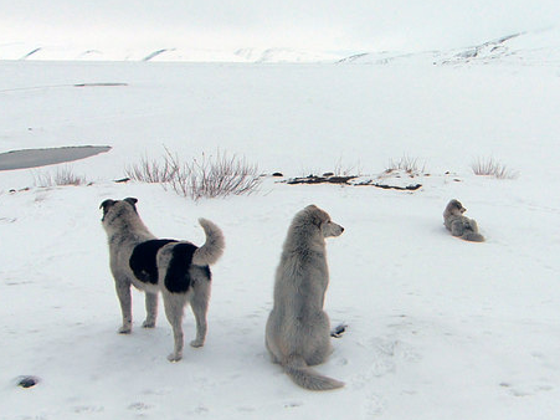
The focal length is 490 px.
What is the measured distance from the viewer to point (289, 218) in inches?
359

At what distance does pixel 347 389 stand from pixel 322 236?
117cm

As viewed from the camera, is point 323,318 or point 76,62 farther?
point 76,62

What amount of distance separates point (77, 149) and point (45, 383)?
1691 centimetres

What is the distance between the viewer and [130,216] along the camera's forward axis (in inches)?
170

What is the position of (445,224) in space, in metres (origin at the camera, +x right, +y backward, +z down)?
(2.88, -8.29, 0.25)

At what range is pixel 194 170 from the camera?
14453 mm

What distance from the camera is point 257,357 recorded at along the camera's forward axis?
3808 millimetres

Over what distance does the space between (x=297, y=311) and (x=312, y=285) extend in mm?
215

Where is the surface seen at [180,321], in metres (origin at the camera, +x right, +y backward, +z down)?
(-0.72, -3.70, 0.82)

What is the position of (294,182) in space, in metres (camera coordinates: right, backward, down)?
(0.38, -12.01, -0.68)

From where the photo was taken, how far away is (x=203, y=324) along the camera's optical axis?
3.89 m

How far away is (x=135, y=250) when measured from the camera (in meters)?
3.86

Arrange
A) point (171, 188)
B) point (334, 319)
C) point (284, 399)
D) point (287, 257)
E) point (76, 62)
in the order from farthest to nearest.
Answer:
point (76, 62)
point (171, 188)
point (334, 319)
point (287, 257)
point (284, 399)

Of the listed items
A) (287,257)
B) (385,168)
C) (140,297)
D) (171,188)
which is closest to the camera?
(287,257)

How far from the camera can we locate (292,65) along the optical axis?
44.5 m

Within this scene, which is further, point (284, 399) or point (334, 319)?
point (334, 319)

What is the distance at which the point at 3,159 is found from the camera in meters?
17.5

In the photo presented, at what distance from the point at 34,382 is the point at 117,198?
6.94m

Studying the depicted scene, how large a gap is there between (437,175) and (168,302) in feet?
32.3

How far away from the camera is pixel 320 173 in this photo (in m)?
15.4

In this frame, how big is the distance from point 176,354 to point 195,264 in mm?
713
